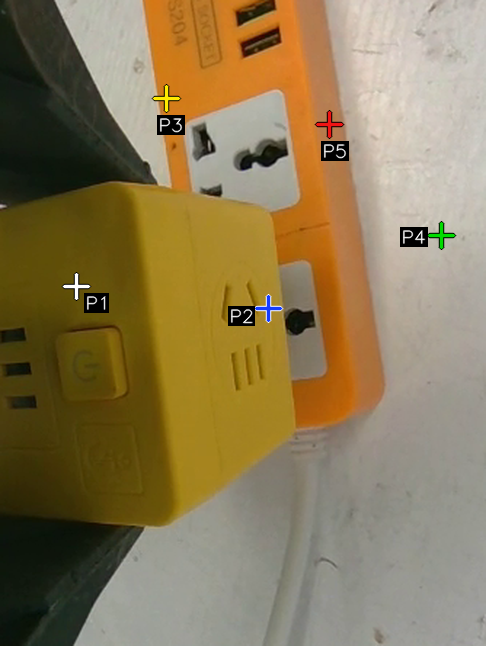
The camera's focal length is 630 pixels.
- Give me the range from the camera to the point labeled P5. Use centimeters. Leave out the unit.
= 19.5
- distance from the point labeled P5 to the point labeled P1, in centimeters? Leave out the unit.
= 11.8
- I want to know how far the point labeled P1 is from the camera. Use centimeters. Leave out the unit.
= 10.4
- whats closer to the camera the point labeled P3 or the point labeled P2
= point labeled P2
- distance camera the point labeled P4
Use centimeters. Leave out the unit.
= 19.5
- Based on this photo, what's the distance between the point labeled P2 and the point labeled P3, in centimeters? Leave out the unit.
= 9.6
